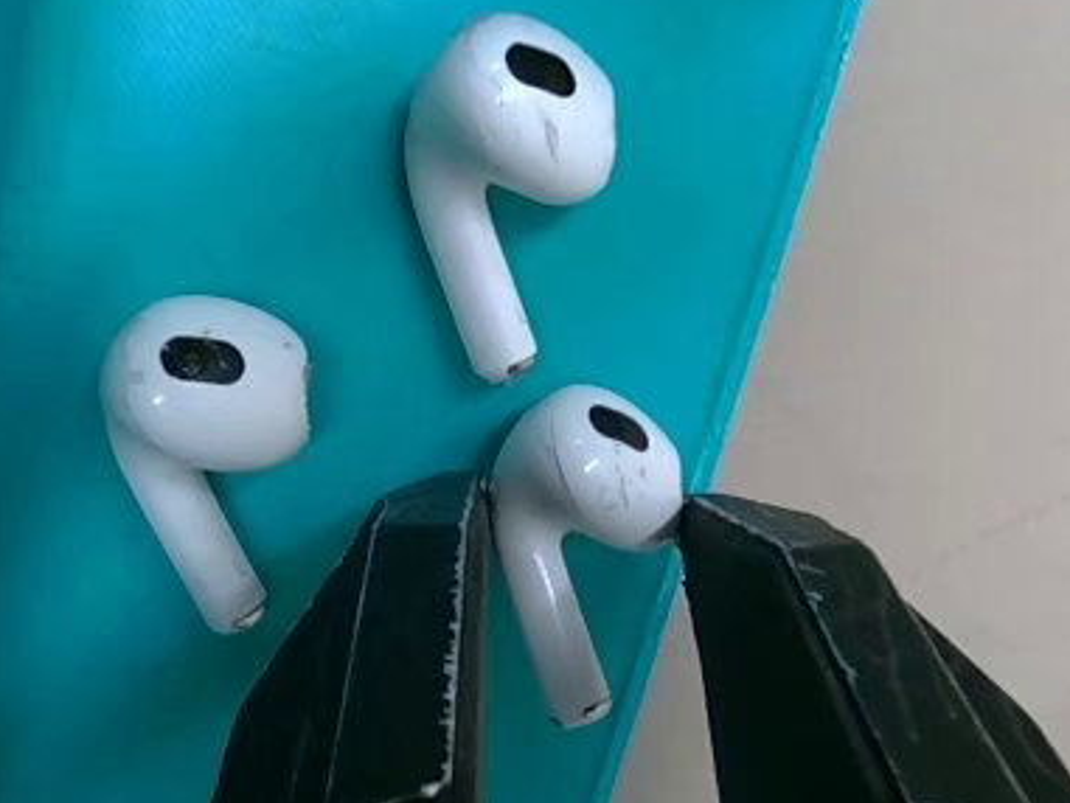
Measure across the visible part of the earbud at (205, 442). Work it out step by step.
Real size ≈ 2.9 cm
Opposite edges: (205, 299), (205, 616)
Size in pixels = 616 − 299 = 317 px
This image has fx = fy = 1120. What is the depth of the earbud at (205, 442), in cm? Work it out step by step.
Distance = focal length × real size ÷ size in pixels = 1120 × 2.9 ÷ 317 = 10.2 cm
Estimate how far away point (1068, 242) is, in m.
0.12
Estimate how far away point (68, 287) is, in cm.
9.4
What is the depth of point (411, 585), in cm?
7.6
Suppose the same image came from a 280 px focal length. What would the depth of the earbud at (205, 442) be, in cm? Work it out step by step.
Distance = focal length × real size ÷ size in pixels = 280 × 2.9 ÷ 317 = 2.6 cm
